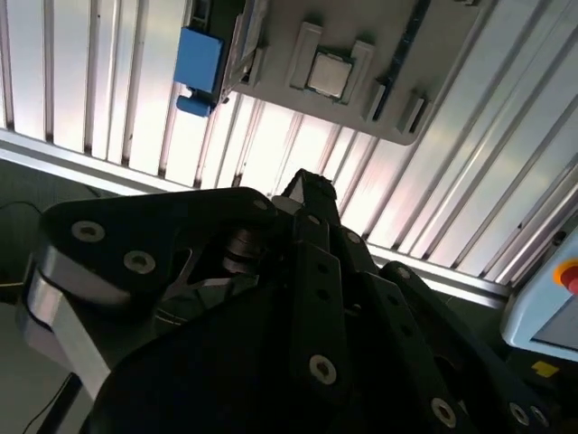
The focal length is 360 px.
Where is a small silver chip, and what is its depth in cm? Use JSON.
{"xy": [330, 71], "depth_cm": 31.3}
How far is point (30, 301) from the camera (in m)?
0.08
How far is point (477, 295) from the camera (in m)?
0.46
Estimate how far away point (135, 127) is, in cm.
36.4
